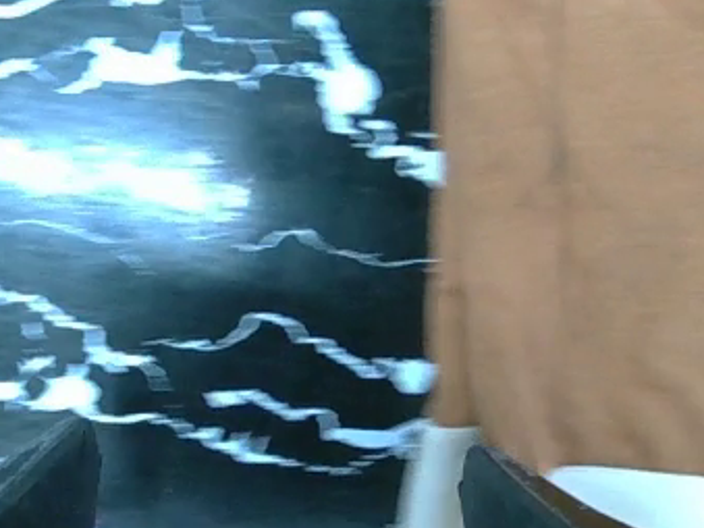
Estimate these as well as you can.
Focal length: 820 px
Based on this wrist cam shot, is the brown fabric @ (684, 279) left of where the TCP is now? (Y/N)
N
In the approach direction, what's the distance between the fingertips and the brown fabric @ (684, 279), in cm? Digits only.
2.3
